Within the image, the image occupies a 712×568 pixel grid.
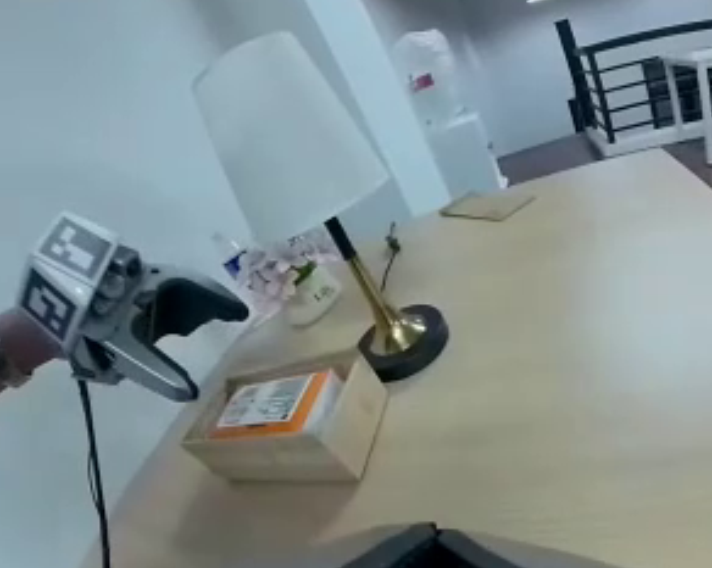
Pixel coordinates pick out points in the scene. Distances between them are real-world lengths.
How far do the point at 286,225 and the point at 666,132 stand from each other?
3.97 m

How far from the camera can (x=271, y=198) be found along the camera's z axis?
343 millimetres

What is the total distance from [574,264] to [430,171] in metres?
1.24

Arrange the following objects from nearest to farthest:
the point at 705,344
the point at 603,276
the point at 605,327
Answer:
the point at 705,344
the point at 605,327
the point at 603,276

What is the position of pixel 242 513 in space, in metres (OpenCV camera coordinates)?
(-0.140, 0.251, 0.373)

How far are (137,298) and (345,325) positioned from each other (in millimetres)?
358

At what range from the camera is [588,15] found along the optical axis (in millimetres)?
3944

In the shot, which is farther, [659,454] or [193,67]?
[193,67]

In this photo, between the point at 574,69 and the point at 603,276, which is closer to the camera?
the point at 603,276

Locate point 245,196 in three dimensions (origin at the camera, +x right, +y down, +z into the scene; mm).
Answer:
(-105, -83, 357)

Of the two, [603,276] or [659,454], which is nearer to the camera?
[659,454]

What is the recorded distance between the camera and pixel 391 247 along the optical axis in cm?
81.1

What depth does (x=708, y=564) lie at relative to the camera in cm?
10.9

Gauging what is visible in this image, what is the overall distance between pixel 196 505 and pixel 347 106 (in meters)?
1.17

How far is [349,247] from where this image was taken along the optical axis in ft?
1.40

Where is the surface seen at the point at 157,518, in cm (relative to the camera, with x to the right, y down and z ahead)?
(-30.0, 31.3, 45.1)

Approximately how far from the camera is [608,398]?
250mm

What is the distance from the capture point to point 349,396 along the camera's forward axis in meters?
0.35

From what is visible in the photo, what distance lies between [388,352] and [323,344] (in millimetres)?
199

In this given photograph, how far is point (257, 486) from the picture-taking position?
39.8 centimetres

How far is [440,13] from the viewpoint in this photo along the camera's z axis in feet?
15.57

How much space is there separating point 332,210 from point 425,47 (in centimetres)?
176.7

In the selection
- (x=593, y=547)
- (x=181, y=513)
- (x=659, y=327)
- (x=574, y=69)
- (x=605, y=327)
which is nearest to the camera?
(x=593, y=547)
